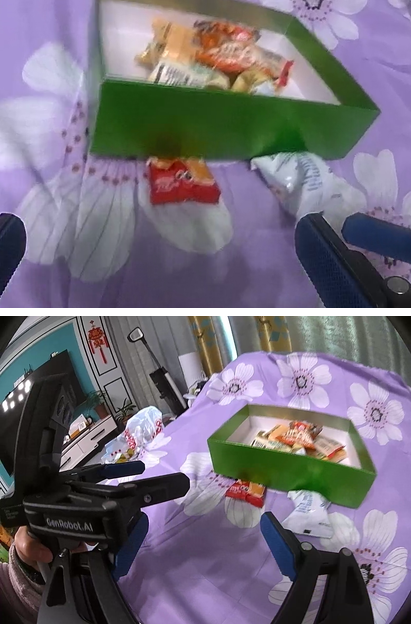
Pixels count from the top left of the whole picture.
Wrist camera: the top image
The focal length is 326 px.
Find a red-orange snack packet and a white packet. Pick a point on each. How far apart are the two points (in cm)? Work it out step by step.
Red-orange snack packet: pixel (183, 180), depth ≈ 23.4 cm
White packet: pixel (305, 177), depth ≈ 23.0 cm
Gap across the image ≈ 9.4 cm
Depth gap = 23.4 - 23.0 = 0.4 cm
Total distance = √(gap across the image² + depth gap²) = √(9.4² + 0.4²) = 9.4 cm
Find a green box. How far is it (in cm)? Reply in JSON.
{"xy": [218, 130], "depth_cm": 23.8}
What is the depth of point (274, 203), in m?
0.262
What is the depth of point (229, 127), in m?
0.238
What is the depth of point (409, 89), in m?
0.518
